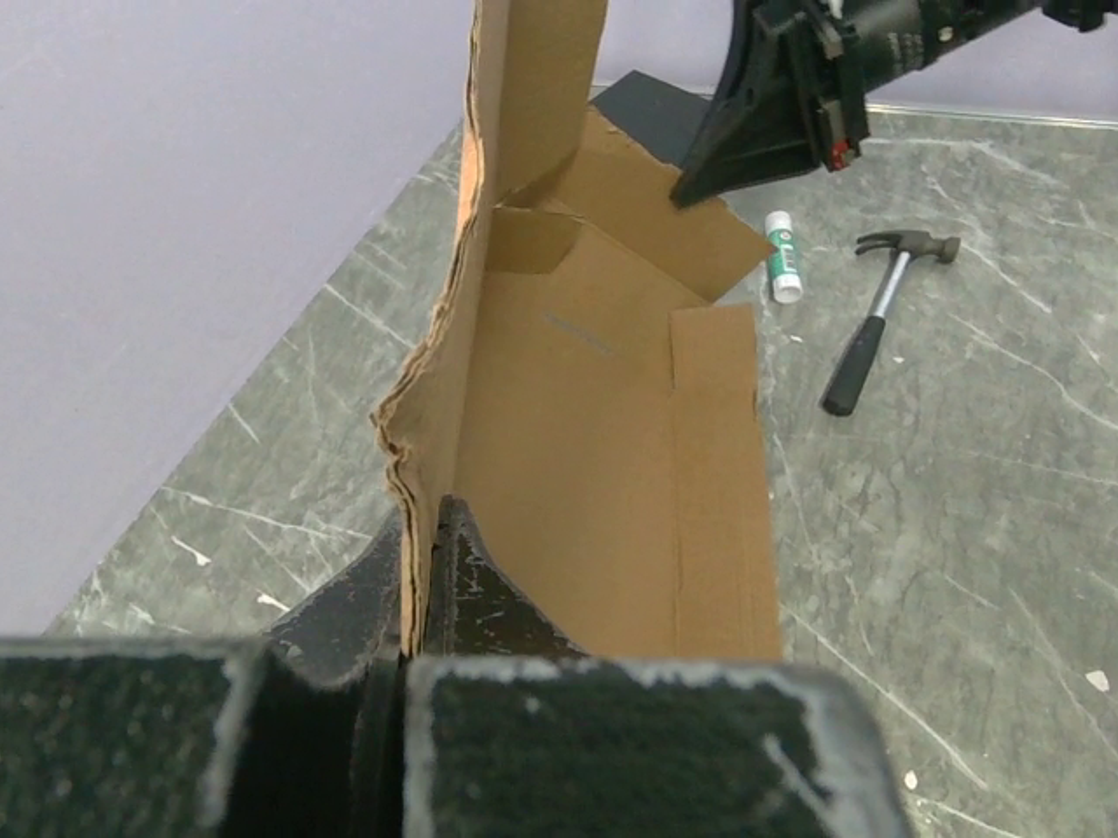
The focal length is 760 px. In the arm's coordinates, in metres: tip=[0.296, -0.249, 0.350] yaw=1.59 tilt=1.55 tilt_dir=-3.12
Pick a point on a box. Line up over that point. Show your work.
Box: at (566, 411)
Spot straight below the gripper: (647, 827)
Offset right in the picture ≈ -0.010 m
Offset up in the picture ≈ 0.217 m
Picture right, in the arm's axes = (cos(yaw), sin(yaw)) = (cos(1.59), sin(1.59)) = (-0.019, 1.000)
Picture up, in the arm's axes = (-sin(yaw), cos(yaw)) = (-1.000, -0.019)
Move = offset right × picture right + offset up × picture up = -0.010 × (-0.019, 1.000) + 0.217 × (-1.000, -0.019) = (-0.217, -0.014) m
Target = tip + move = (0.296, -0.249) + (-0.217, -0.014) = (0.079, -0.263) m
Distance to move = √((-0.217)² + (-0.014)²) = 0.217 m
Lined up already (within 0.02 m)? 0.217 ≥ 0.02, so no
